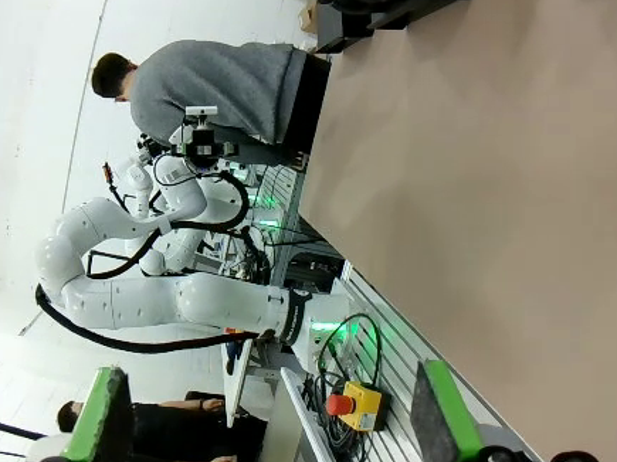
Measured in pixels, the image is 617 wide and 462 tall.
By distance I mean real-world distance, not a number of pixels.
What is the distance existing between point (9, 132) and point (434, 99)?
5.110 metres

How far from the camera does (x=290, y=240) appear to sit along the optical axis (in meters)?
2.176

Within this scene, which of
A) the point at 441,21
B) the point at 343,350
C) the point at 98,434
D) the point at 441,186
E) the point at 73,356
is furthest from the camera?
the point at 73,356

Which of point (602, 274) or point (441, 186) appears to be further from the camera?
point (441, 186)

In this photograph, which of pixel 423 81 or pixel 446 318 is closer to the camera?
pixel 446 318

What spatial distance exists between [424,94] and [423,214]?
179 mm

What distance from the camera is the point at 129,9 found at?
479.1cm

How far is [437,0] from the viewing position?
0.640 metres

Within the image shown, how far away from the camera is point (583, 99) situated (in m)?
0.367

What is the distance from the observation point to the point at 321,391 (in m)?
1.090

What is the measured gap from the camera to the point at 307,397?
121.7 centimetres

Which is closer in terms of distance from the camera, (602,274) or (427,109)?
(602,274)

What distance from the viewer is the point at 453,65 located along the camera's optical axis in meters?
0.606

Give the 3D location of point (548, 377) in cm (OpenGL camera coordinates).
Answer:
(18.4, -10.9, -35.1)

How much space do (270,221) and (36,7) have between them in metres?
4.017

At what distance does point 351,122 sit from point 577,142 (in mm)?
667

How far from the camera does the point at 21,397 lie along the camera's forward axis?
3.433 m

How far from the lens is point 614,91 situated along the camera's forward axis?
331 millimetres

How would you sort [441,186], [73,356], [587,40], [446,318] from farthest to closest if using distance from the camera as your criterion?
[73,356] → [441,186] → [446,318] → [587,40]

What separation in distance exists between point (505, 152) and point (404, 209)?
220 millimetres

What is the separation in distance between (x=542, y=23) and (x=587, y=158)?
159 millimetres

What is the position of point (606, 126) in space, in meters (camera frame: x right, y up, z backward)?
(0.227, 0.078, -0.339)

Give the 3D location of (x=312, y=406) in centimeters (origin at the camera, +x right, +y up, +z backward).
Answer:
(1.6, -41.5, -117.1)
